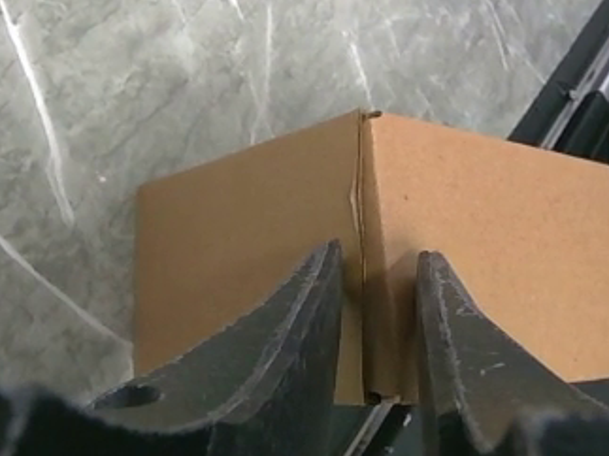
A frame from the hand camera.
Prompt: Is the camera closer to the spot at (164,343) than to the spot at (559,404)? (yes/no)
Response: No.

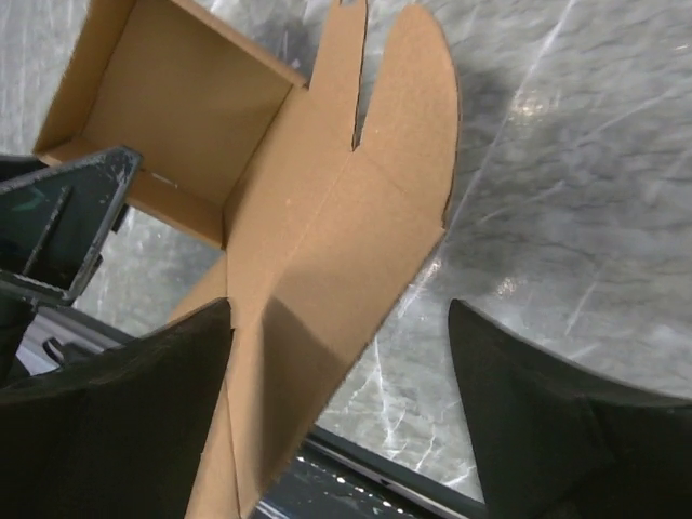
Prompt: Is the camera closer to the spot at (372,347) than to the spot at (492,455)? (yes/no)
Response: No.

